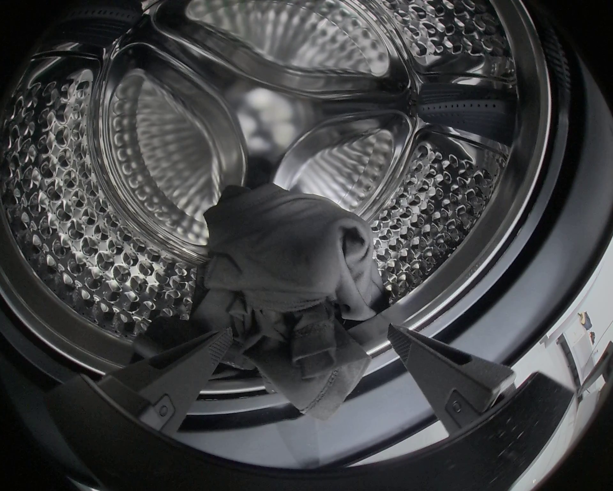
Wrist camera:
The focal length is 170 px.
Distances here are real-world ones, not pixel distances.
The estimated distance from the spot at (384, 271) to the spot at (226, 251) is 25.9 centimetres.
Measured point to point, the spot at (164, 211) and the spot at (424, 235) are 40.6 centimetres apart.
The range from the camera to the spot at (164, 211) is 20.0 centimetres.
Measured from the camera, the farther of the spot at (424, 235) and the spot at (237, 203) is the spot at (424, 235).
